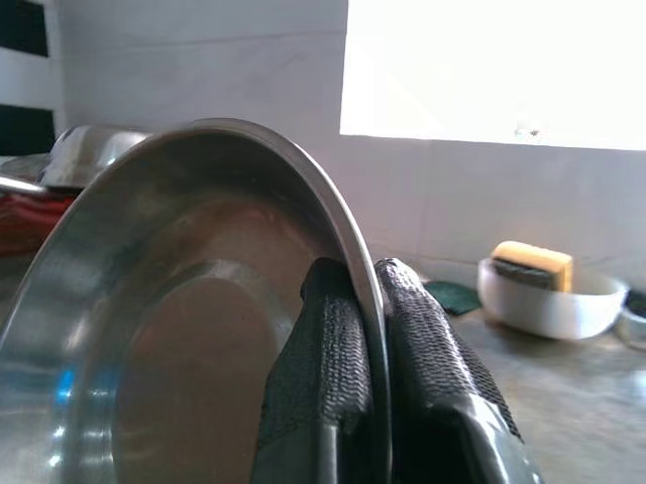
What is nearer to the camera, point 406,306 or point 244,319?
point 406,306

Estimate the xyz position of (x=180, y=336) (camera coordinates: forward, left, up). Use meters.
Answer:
(0.164, 0.057, -0.040)

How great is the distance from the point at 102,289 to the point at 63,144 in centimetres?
36.5

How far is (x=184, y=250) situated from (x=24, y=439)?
92 mm

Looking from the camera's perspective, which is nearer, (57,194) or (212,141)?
(212,141)

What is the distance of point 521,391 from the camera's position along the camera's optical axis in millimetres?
315

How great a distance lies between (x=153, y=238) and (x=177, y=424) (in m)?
0.074

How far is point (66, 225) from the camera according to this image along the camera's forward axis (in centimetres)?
16.1

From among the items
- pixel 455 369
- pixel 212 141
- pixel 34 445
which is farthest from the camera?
pixel 34 445

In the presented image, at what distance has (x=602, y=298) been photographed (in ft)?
1.200

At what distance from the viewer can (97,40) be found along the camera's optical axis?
81.1 cm

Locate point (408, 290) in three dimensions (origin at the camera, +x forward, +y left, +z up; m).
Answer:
(0.079, -0.016, -0.010)

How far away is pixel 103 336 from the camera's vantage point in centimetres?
17.7

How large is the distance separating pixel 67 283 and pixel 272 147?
0.121 metres

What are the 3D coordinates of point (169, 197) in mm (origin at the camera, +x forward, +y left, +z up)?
(162, 60, 16)

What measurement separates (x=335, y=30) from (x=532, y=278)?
442mm

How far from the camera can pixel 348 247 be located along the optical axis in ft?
0.271

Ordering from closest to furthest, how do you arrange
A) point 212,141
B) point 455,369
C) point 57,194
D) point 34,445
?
1. point 455,369
2. point 212,141
3. point 34,445
4. point 57,194

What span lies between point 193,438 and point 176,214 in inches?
3.34

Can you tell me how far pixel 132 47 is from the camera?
78.6 cm

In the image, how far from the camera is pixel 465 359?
0.064 metres

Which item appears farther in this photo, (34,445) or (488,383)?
(34,445)

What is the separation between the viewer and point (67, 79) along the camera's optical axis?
2.780 feet
